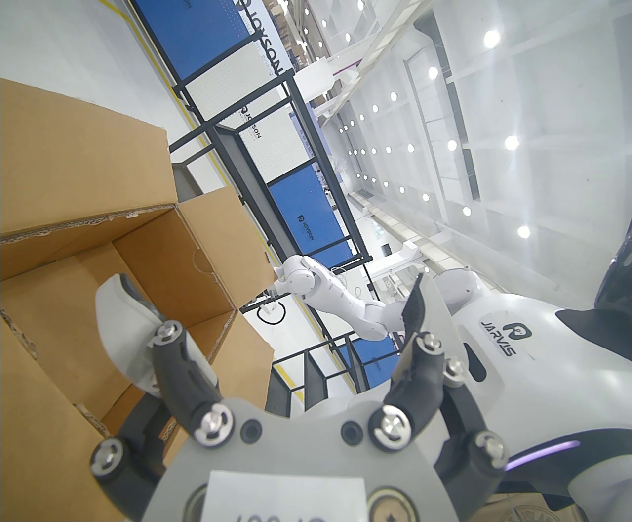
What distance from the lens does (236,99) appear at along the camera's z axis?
102.98 inches

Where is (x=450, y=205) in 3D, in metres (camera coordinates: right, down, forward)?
(3.658, -1.477, 5.733)

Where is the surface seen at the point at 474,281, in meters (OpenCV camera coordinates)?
(0.381, 0.035, 0.511)

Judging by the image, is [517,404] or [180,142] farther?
[180,142]

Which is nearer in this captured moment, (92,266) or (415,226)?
(92,266)

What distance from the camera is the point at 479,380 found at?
332mm

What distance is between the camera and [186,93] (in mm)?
2525

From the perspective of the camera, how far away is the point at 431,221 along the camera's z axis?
253.31 inches

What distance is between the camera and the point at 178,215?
0.415 meters

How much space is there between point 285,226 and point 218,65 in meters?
2.421

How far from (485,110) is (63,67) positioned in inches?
228.05

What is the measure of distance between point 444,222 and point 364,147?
3.045 metres

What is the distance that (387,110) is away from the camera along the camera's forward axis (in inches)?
229.52

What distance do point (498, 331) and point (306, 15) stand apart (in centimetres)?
711.3

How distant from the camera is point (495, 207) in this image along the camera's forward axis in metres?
4.810

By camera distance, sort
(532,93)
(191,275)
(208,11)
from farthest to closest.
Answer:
(532,93) > (208,11) > (191,275)

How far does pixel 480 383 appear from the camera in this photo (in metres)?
0.329
